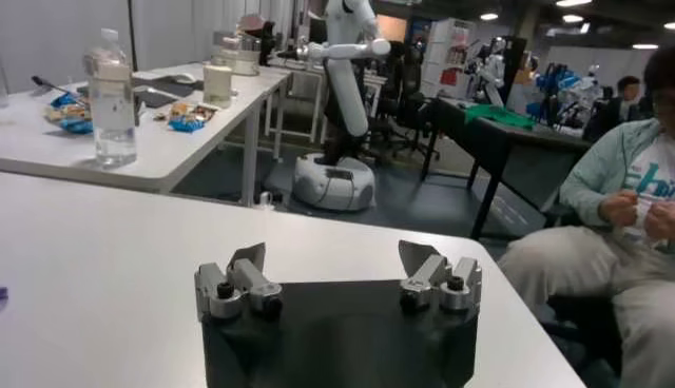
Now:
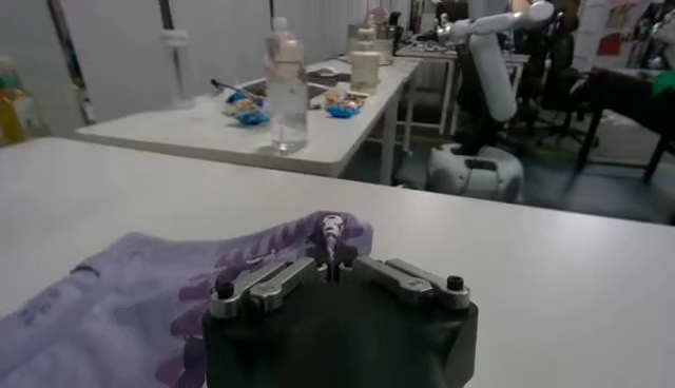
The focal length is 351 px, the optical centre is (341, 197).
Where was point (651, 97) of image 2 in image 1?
[464, 125]
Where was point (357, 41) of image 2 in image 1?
[222, 49]
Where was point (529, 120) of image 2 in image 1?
[386, 135]
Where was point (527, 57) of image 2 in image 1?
[385, 80]
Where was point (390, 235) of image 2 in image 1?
[190, 247]
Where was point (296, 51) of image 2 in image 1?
[120, 70]
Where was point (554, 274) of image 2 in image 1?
[313, 272]
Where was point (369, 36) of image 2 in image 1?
[234, 46]
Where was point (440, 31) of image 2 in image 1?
[299, 50]
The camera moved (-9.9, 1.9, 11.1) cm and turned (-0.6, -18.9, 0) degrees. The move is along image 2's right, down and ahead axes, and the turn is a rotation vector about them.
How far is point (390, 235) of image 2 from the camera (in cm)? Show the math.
Match in image 1: (190, 247)
Lens distortion: small
With the camera's turn undone = (190, 247) rotated by (0.6, 18.9, 0) degrees = (314, 239)
Disparity in x = 314 - 390 = -76 px
Pixels from centre = 314 - 341 = -27 px
Depth = (focal length * move right - pixels from centre * move ahead) / disparity = (351 * (-9.9) - (-27) * 11.1) / (-76) = (-3474.9 - (-299.7)) / (-76) = -3175.2 / (-76) = 41.8 cm
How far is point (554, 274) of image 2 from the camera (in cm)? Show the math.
Match in image 1: (313, 272)
Lens distortion: small
With the camera's turn undone = (313, 272) rotated by (0.6, 18.9, 0) degrees = (431, 270)
Disparity in x = 431 - 554 = -123 px
Pixels from centre = 431 - 341 = 90 px
Depth = (focal length * move right - pixels from centre * move ahead) / disparity = (351 * (-9.9) - 90 * 11.1) / (-123) = (-3474.9 - 999) / (-123) = -4473.9 / (-123) = 36.4 cm
